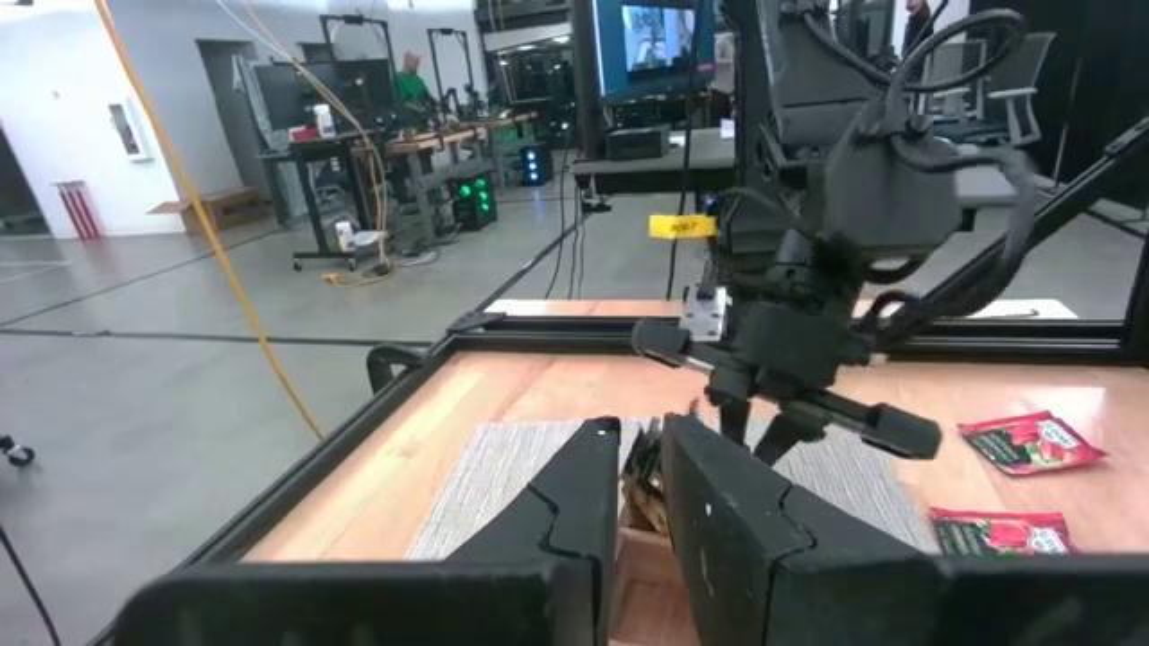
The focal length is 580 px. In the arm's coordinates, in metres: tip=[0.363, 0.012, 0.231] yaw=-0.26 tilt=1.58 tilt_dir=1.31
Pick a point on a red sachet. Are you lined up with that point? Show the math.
Red sachet: at (975, 532)
Where the gripper would land if it went straight down: below the image
Offset right in the image ≈ 0.232 m
Offset up in the image ≈ 0.216 m
Image right, in the arm's axes = (cos(yaw), sin(yaw)) = (cos(-0.26), sin(-0.26)) = (0.966, -0.257)
Image up, in the arm's axes = (-sin(yaw), cos(yaw)) = (0.257, 0.966)
Move = offset right · image right + offset up · image up = 0.232 · (0.966, -0.257) + 0.216 · (0.257, 0.966) = (0.280, 0.149) m
Target = tip + move = (0.363, 0.012) + (0.280, 0.149) = (0.643, 0.161) m
Length of the move = √(0.280² + 0.149²) = 0.317 m
Lined up (within 0.02 m)? 0.317 ≥ 0.02, so no
